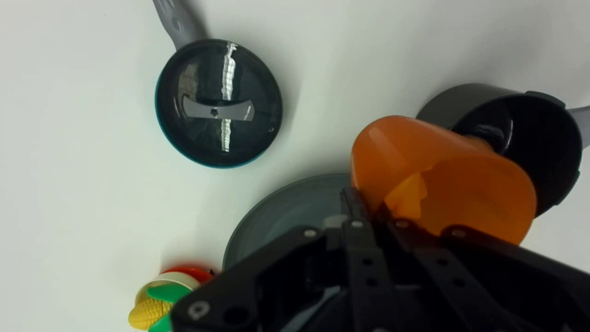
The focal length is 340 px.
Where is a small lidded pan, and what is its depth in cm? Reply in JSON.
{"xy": [218, 104], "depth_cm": 30.6}
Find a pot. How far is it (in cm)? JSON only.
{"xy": [548, 152], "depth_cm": 26.8}
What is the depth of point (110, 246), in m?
0.399
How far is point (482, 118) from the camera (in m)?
0.316
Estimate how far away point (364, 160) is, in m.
0.184
